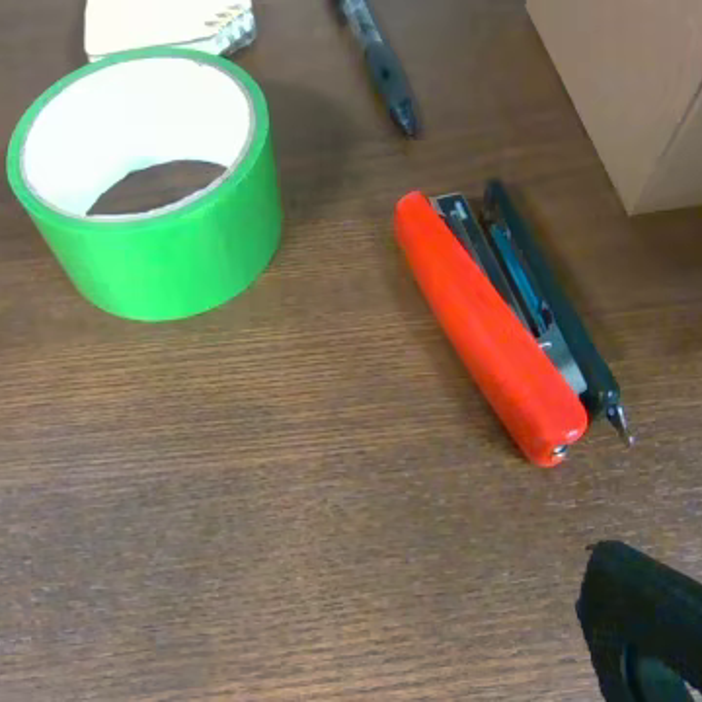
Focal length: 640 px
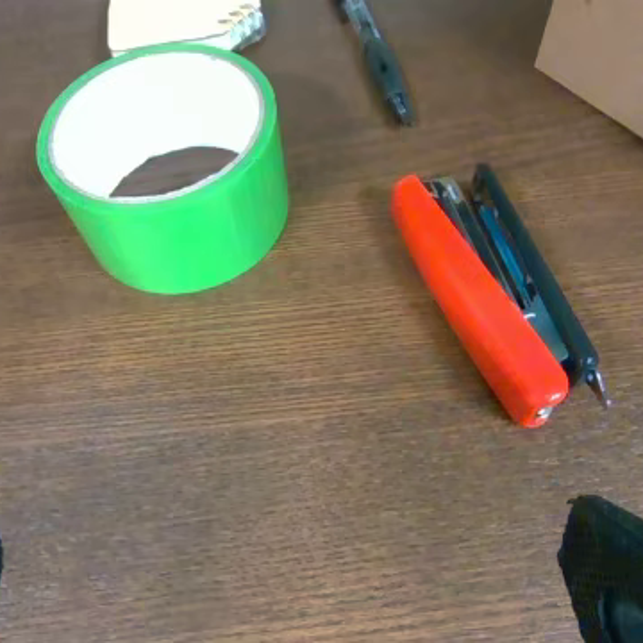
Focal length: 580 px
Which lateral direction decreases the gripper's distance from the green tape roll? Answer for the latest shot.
Left
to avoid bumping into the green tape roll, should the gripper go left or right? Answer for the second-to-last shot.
Right
